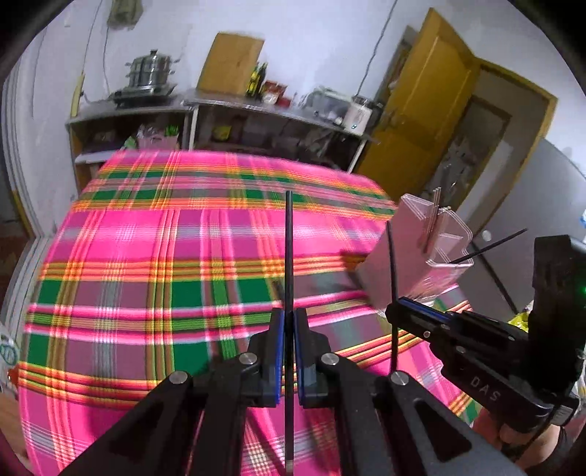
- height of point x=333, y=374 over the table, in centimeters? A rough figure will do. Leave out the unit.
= 15
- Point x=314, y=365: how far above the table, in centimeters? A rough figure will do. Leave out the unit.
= 14
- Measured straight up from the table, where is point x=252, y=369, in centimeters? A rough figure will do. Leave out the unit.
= 13
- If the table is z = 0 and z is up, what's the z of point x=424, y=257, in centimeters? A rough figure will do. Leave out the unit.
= 11
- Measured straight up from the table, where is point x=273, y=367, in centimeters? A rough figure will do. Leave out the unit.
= 14
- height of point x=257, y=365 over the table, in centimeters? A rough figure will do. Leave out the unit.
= 13
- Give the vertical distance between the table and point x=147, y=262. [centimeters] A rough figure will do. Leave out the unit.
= 0
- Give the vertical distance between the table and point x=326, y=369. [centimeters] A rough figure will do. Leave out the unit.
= 14
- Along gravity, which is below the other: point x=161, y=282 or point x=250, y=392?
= point x=161, y=282
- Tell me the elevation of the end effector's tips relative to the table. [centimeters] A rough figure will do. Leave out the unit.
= 11
